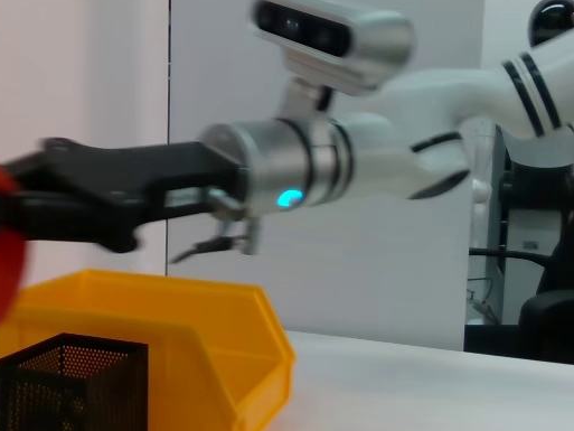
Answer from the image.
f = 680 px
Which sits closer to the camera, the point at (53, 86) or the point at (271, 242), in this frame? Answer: the point at (53, 86)
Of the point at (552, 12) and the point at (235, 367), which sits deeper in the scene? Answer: the point at (552, 12)
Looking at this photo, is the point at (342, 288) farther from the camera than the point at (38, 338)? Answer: yes
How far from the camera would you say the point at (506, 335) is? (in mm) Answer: 1795 millimeters
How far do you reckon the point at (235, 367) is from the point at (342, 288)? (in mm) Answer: 310 millimeters
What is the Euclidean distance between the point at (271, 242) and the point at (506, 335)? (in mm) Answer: 1107 millimeters
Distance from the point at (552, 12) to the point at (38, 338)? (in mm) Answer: 1927 millimeters
